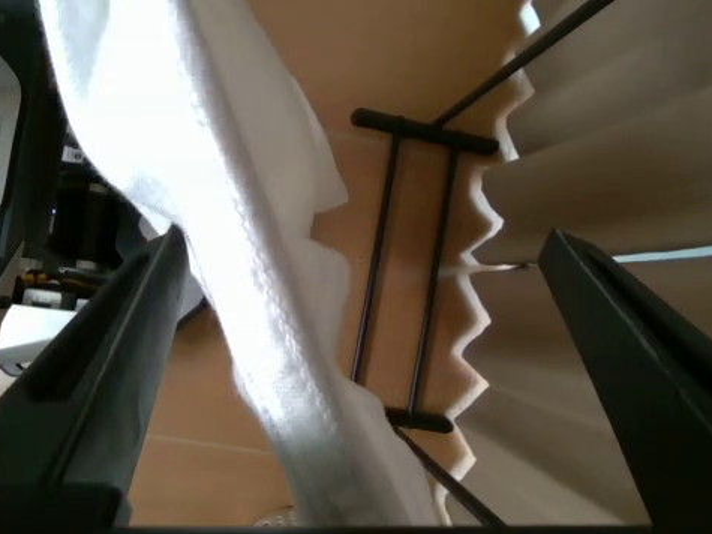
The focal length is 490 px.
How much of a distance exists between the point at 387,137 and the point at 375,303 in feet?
1.440

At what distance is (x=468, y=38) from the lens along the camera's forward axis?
4.438ft

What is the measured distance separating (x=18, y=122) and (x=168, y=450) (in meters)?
0.987

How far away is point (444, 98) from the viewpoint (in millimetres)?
1329

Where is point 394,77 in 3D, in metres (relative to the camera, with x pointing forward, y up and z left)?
(1.291, 0.503, -0.099)

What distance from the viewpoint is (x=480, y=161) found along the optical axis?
4.416 feet

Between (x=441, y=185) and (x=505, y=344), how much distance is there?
0.458m

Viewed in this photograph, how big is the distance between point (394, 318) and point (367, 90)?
0.600m

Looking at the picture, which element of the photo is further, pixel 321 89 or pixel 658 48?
pixel 321 89

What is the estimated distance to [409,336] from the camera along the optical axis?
127.7cm

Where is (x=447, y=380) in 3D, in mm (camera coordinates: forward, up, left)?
(1292, -300, -237)

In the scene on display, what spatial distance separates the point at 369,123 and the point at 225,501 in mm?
1009

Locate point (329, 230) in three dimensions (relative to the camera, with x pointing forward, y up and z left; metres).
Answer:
(1.236, 0.094, 0.073)

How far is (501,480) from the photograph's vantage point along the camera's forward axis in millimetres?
1039

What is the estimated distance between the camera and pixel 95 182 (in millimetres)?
908

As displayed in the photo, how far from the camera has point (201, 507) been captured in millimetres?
1141

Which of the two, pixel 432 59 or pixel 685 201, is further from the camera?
pixel 432 59

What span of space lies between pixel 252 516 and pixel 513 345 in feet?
2.445

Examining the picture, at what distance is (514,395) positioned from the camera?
113.4 centimetres

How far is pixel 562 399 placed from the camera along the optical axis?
3.009 feet

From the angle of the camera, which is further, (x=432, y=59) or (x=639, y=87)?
(x=432, y=59)
